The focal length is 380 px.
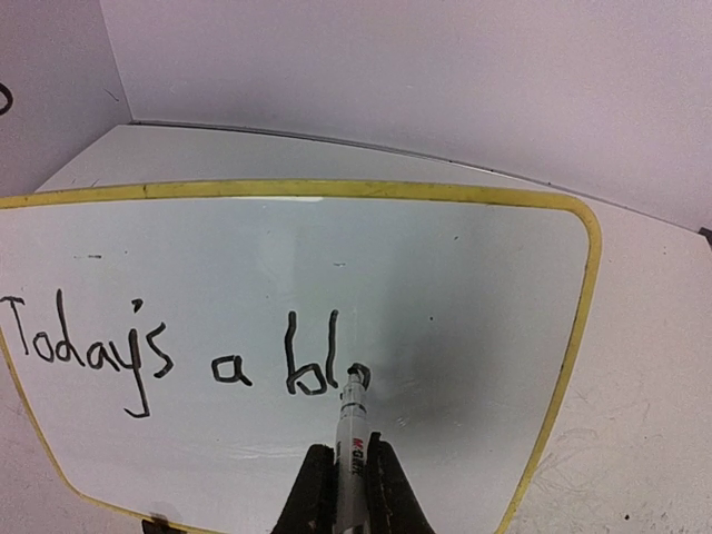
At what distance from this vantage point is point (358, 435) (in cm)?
9.8

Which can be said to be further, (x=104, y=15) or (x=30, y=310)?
(x=104, y=15)

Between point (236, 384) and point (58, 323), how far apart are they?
9.4 cm

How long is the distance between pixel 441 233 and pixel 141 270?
11.4 centimetres

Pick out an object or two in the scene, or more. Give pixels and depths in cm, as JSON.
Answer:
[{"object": "white marker", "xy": [352, 428], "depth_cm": 10.2}]

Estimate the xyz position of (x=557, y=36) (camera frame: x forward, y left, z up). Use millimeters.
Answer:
(365, -259, 285)

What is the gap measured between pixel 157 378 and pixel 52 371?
7.1cm

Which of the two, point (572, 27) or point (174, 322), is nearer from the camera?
point (174, 322)

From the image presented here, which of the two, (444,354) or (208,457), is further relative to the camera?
(208,457)

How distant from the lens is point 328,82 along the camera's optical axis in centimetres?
54.1

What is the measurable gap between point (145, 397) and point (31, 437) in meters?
0.238

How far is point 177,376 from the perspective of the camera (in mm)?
151

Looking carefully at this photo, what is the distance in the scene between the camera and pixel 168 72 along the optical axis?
62.6 centimetres

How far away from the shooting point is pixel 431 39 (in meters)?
0.437

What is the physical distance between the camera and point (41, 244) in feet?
0.439

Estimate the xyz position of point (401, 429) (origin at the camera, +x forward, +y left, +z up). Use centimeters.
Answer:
(15.6, -2.3, -7.1)

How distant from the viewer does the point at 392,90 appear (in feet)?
1.684

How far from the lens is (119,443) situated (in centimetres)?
16.9
